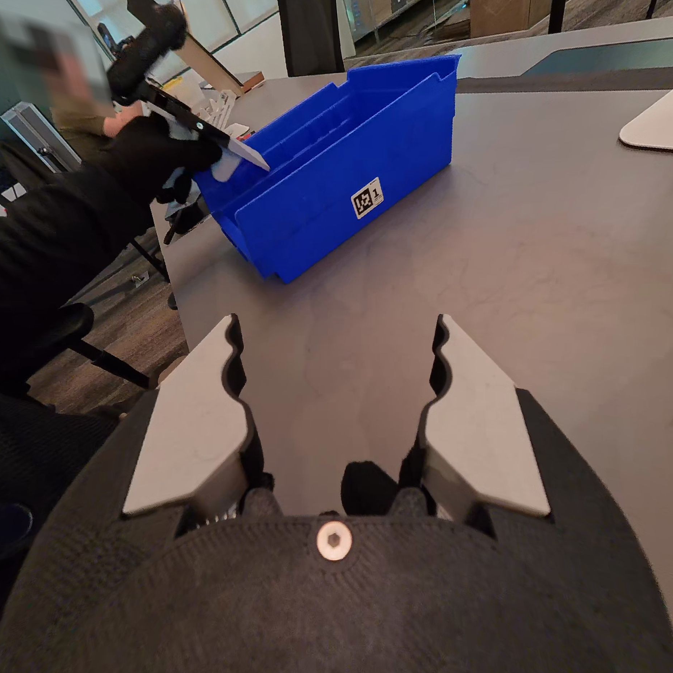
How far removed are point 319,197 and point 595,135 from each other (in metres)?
0.296

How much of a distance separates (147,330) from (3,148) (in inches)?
42.98

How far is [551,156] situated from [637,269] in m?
0.181

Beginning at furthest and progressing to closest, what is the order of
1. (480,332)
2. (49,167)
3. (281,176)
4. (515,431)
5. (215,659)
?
(49,167) > (281,176) > (480,332) > (515,431) > (215,659)

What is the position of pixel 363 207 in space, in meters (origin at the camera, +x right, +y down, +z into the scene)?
(0.032, -0.151, 0.341)

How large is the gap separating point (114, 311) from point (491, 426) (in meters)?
2.768

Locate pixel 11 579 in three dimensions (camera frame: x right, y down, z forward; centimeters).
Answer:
(-18.9, 14.1, 16.8)

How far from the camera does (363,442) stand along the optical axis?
20.5 centimetres

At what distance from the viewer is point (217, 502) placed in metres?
0.064

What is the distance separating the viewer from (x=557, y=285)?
0.221 metres

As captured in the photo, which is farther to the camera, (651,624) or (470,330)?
(470,330)

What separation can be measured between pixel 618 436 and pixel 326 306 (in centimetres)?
23.7

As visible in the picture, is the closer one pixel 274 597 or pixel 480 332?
pixel 274 597

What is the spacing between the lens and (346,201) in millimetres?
324

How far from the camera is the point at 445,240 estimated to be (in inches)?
11.65

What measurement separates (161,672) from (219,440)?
0.128ft

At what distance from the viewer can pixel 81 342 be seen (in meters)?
0.593

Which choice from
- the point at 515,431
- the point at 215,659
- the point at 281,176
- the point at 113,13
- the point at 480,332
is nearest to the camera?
the point at 215,659

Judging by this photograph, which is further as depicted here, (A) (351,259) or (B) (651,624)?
(A) (351,259)

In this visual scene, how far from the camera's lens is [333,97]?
17.30 inches

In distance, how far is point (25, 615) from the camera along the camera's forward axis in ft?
0.144

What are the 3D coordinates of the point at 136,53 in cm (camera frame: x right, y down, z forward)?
(-21.9, -31.1, 32.4)

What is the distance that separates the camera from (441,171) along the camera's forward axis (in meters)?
0.374
